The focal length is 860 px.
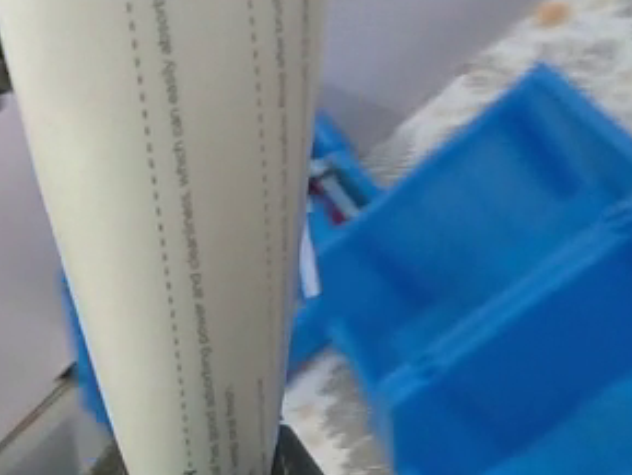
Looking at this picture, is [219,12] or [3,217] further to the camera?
[3,217]

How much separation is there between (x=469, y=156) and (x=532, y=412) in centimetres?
18.2

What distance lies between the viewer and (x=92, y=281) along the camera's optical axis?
3.86 inches

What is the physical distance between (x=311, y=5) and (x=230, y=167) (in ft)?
0.060

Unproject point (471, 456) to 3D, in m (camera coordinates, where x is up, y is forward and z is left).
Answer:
(-0.143, 0.565, -0.101)

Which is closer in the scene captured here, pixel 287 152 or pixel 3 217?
pixel 287 152

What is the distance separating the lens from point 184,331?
9.8 cm

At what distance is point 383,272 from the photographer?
657mm

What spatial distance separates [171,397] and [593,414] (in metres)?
0.505

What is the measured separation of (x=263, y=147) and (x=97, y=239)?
0.069 feet

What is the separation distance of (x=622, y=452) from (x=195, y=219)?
1.648 feet

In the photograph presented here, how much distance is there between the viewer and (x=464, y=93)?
2.667 ft

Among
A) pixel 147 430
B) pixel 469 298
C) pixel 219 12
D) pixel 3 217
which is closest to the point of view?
pixel 219 12

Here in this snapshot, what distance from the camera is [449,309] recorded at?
26.69 inches

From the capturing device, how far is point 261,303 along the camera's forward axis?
10.1 cm

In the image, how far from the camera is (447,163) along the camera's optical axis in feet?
2.029

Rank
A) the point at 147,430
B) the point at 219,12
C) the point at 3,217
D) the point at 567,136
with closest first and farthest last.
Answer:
the point at 219,12 < the point at 147,430 < the point at 567,136 < the point at 3,217

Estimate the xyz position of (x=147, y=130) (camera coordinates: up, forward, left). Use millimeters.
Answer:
(11, 88, 17)

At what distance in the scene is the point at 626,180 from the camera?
1.827 feet

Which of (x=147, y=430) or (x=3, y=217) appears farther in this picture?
(x=3, y=217)

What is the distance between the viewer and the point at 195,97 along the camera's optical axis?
0.087 m

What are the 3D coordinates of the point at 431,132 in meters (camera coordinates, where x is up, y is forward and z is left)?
(0.094, 0.811, -0.103)

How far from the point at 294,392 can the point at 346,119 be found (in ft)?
0.983
